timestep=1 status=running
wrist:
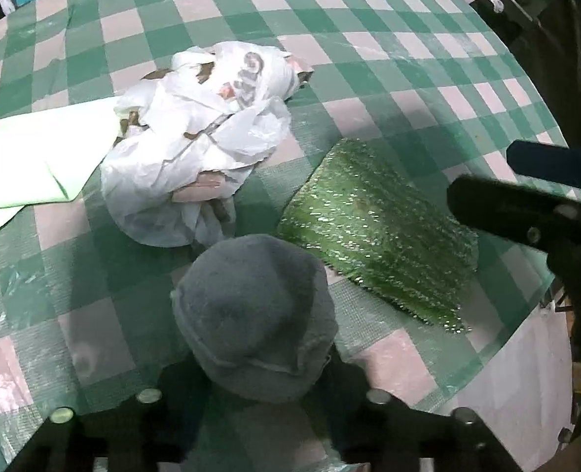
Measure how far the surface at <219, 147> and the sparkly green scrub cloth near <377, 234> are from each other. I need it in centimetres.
Just about 8.2cm.

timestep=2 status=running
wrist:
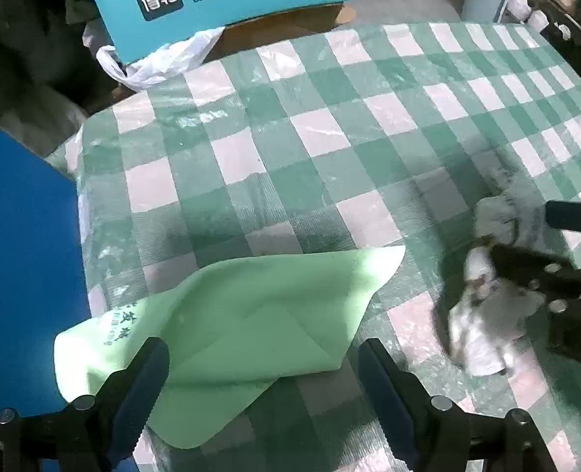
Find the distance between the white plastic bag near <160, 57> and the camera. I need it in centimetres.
Roughly 31.1cm from the viewpoint.

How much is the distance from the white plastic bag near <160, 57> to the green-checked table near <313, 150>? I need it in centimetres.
Approximately 27.7cm.

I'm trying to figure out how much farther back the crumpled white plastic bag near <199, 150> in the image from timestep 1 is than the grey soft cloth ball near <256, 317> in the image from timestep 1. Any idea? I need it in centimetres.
3.3cm.

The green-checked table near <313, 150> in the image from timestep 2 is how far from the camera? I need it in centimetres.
Maybe 19.0cm.

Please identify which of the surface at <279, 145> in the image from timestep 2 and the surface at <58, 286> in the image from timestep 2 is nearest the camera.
The surface at <58, 286> in the image from timestep 2, by the look of it.

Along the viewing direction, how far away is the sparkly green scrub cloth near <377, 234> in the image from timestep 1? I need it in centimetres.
Estimated at 14.2cm.

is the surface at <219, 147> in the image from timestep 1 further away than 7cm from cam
Yes.

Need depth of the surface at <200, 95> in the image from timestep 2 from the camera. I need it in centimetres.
Maybe 19.4cm.

